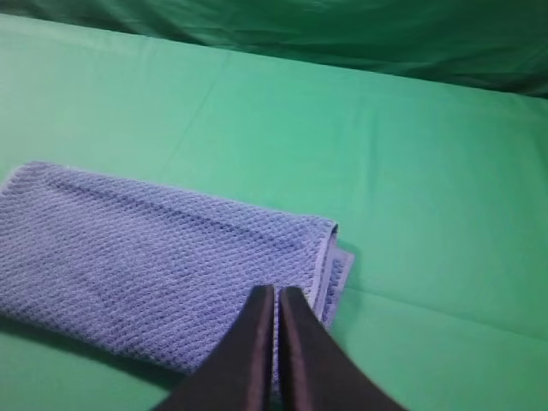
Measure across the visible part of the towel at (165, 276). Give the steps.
Real size: about 19.0 cm
Edge pixels: (149, 360), (183, 190)
Size in the image = sqrt((183 - 149)^2 + (360 - 190)^2) = 173 px
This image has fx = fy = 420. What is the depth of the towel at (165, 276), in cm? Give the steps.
Depth = focal length * real size / size in the image = 420 * 19.0 / 173 = 46.1 cm
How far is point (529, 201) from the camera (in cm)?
50.4
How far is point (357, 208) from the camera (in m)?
0.512
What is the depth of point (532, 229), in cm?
48.2
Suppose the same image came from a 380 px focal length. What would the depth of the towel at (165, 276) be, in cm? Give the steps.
Depth = focal length * real size / size in the image = 380 * 19.0 / 173 = 41.7 cm
